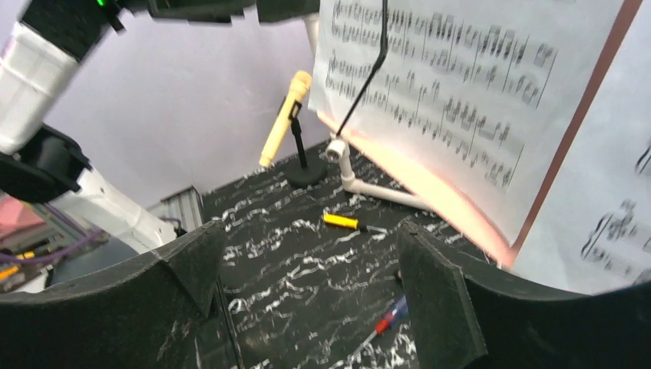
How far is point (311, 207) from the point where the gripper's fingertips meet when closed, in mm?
669

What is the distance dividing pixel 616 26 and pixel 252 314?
66.3cm

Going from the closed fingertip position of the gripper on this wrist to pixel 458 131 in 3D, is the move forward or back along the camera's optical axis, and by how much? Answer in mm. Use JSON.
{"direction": "forward", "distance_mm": 44}

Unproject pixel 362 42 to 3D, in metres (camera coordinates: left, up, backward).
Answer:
(-0.026, 0.105, -0.239)

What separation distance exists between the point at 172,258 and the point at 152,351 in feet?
0.080

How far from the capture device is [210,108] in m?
0.827

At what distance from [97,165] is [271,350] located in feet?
1.994

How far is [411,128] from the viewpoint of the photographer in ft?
0.738

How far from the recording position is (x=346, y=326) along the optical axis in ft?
1.969

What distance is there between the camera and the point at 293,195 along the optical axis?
85.7cm

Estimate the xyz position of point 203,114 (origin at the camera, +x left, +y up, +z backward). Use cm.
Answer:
(30.6, 18.4, -82.9)

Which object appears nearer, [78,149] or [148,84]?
[78,149]

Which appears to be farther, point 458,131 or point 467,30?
point 458,131

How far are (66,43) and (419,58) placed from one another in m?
0.356

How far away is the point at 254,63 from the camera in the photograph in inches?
31.59

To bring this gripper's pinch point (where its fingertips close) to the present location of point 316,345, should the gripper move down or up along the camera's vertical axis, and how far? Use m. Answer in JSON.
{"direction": "down", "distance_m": 0.260}

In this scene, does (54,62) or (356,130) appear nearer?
(356,130)

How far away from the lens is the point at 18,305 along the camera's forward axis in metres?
0.048

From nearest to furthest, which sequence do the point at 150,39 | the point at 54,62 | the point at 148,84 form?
1. the point at 54,62
2. the point at 150,39
3. the point at 148,84

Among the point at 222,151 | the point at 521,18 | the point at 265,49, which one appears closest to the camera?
the point at 521,18

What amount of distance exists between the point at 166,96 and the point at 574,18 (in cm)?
80.8

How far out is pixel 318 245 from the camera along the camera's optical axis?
2.412ft

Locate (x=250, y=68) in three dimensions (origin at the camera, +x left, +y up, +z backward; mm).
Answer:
(184, 290, -807)

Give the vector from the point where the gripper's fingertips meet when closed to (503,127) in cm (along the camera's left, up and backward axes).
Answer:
(-9.5, 4.8, -1.4)

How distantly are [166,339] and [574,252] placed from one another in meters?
0.149

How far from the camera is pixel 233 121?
34.39 inches

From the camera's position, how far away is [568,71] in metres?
0.125
